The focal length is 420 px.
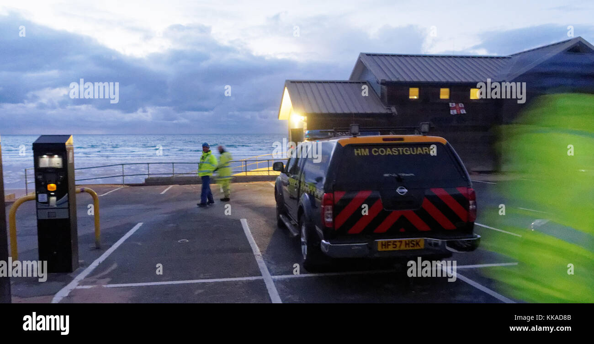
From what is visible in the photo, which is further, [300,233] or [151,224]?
[151,224]

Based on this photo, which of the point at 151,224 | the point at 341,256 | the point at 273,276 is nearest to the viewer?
the point at 341,256

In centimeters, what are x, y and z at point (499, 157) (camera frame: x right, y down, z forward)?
(98, -7, 201)

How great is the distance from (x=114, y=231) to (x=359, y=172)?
6.23 metres

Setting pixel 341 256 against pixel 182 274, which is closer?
pixel 341 256

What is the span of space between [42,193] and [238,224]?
4442 mm

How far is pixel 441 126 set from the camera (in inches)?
863

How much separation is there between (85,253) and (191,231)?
2212 mm

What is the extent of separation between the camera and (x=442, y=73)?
889 inches

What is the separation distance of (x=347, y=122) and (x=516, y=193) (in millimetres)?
18923

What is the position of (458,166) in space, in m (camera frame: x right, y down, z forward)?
(2.02, -0.07, 5.17)

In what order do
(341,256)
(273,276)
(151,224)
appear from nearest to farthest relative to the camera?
(341,256) < (273,276) < (151,224)

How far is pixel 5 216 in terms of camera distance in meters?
3.24

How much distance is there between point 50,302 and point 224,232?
418cm

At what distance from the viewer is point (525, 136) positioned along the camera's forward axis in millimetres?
1844

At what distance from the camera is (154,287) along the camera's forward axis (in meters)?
5.33

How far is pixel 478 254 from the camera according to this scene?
681cm

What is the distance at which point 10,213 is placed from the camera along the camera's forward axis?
234 inches

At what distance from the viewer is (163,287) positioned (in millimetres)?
5328

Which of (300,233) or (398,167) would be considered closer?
(398,167)

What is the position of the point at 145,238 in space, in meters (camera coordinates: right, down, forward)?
(-3.00, 1.32, 8.24)

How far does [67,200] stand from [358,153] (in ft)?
13.6

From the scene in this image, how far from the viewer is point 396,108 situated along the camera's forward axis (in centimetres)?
2139
